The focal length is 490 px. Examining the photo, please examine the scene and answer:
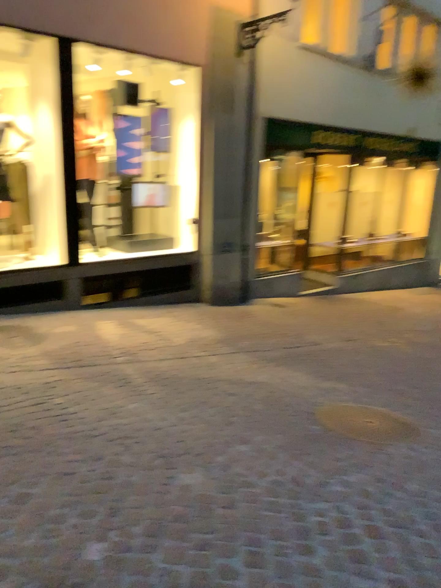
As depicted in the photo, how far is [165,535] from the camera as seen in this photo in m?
1.92

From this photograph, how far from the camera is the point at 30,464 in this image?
7.75 ft

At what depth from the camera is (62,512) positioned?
6.59ft

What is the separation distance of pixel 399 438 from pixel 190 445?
4.42 feet

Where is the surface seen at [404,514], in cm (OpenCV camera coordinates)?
(84, 103, 221)

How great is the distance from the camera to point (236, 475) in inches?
95.4

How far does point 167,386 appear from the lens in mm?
3646

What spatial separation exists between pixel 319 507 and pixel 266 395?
1.48m

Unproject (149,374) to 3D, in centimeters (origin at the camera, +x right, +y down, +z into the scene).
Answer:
(-56, 69, 387)

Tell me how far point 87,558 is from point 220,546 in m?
0.50

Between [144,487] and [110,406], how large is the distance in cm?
99

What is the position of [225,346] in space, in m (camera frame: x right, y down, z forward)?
(0.06, 0.60, 4.93)

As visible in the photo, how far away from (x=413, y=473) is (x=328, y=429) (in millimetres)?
613

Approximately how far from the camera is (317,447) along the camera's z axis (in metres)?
2.83

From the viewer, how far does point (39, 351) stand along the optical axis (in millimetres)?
4145

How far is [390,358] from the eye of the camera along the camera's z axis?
494 cm

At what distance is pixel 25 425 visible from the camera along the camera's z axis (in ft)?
9.06
